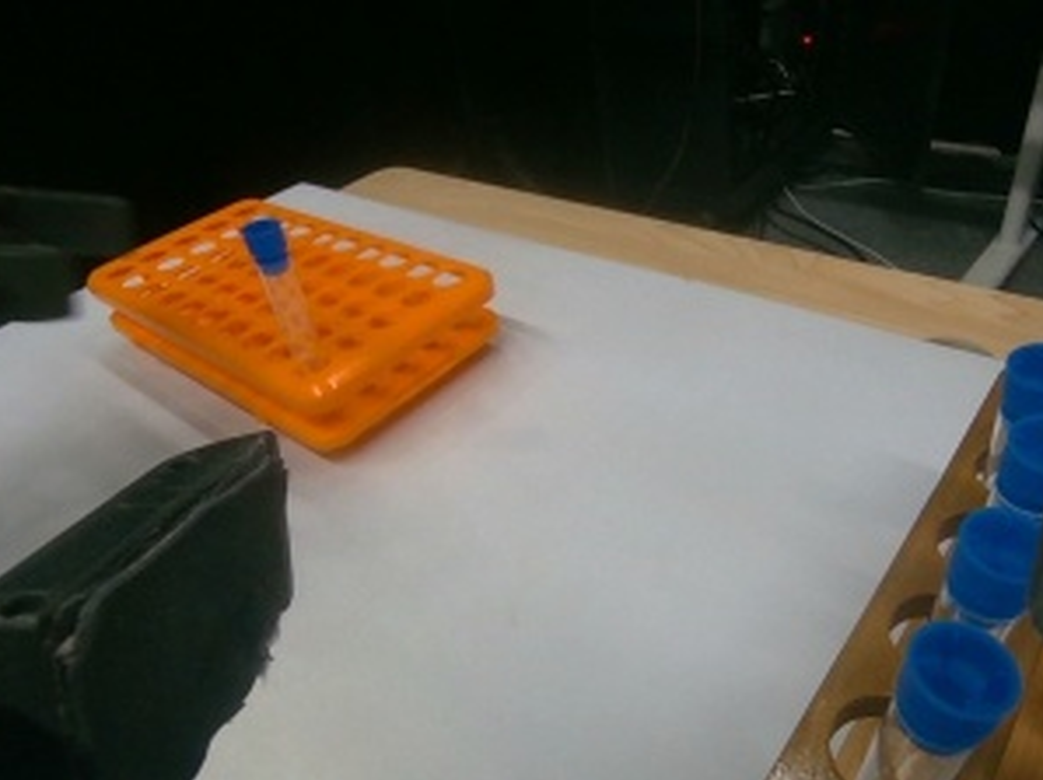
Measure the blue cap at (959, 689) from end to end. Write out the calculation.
Actual size ≈ 1.9 cm
Endpoints: (959, 624), (959, 750)
Size in pixels = 750 − 624 = 126 px
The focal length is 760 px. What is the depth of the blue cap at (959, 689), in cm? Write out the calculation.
Depth = focal length × actual size / size in pixels = 760 × 1.9 / 126 = 11.5 cm
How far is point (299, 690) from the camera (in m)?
0.273
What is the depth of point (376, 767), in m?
0.247
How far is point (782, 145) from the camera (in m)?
1.868
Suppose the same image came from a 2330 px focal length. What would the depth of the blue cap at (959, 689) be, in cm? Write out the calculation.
Depth = focal length × actual size / size in pixels = 2330 × 1.9 / 126 = 35.1 cm
